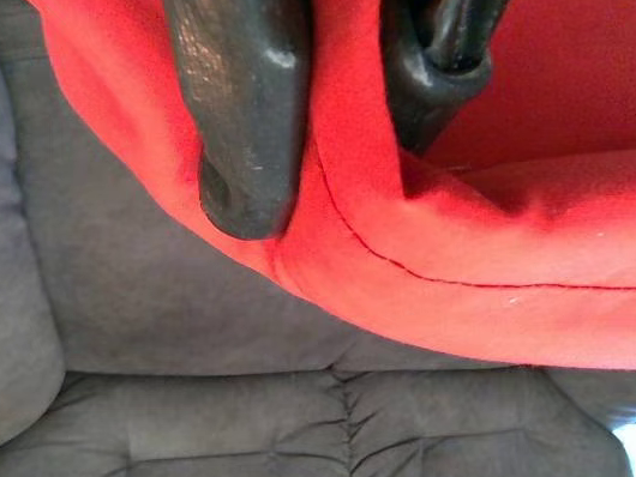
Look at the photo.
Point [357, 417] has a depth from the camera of 88 centimeters.
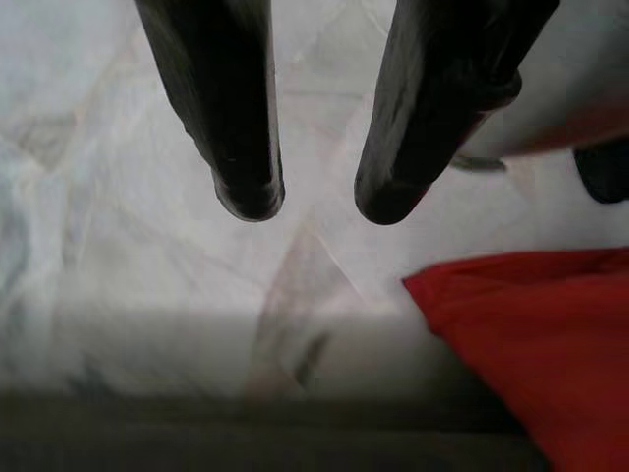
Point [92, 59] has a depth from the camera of 64 centimeters.
